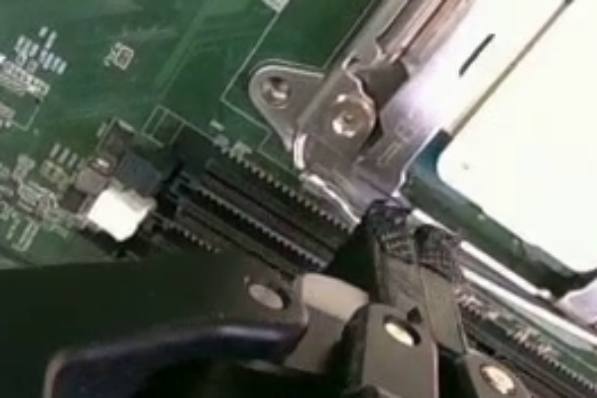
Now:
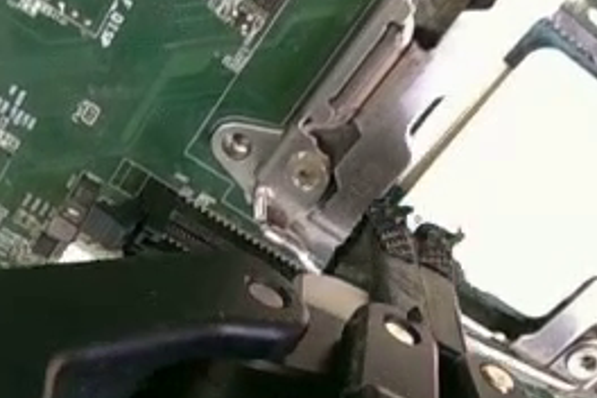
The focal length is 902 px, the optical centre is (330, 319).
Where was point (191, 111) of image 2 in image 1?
[228, 54]
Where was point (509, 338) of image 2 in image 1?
[555, 295]
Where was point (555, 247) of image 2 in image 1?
out of view
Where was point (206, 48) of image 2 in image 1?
out of view
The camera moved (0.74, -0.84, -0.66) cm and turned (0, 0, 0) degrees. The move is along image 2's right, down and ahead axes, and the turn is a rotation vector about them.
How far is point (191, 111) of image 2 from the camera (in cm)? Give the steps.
Match in image 1: (228, 54)
Lens distortion: small
Corrected for the turn = (228, 54) rotated by (0, 0, 0) degrees = (228, 54)
Disparity in y = 54 - 111 = -57 px
Pixels from centre = 54 - 319 = -265 px
Depth = (focal length · move down - pixels from centre · move ahead) / disparity = (902 · (-0.84) - (-265) · (-0.66)) / (-57) = (-757.68 - 174.9) / (-57) = -932.58 / (-57) = 16.4 cm
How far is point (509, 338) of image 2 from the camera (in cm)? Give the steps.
Match in image 1: (555, 295)
Lens distortion: small
Corrected for the turn = (555, 295) rotated by (0, 0, 0) degrees = (555, 295)
Disparity in x = 555 - 509 = 46 px
Pixels from centre = 555 - 330 = 225 px
Depth = (focal length · move right - pixels from centre · move ahead) / disparity = (902 · 0.74 - 225 · (-0.66)) / 46 = (667.48 - (-148.5)) / 46 = 815.98 / 46 = 17.7 cm
